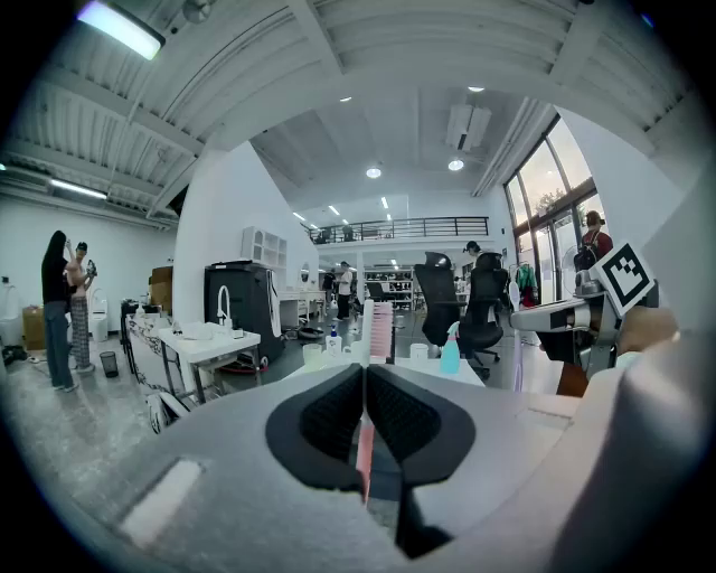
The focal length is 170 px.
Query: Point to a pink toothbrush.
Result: (380, 328)
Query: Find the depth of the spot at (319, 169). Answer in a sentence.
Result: I'd estimate 6.14 meters.
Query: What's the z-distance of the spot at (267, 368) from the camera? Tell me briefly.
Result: About 1.43 meters from the camera.
